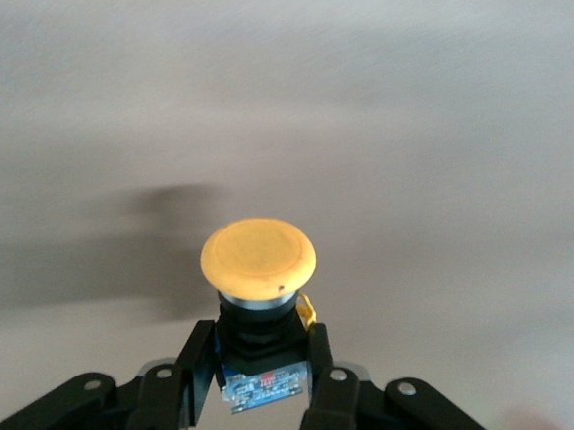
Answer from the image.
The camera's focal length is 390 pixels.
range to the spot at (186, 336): 22.7 cm
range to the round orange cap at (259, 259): 12.4 cm
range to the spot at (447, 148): 22.0 cm
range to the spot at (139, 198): 18.5 cm
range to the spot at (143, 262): 19.9 cm
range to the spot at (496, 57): 20.3 cm
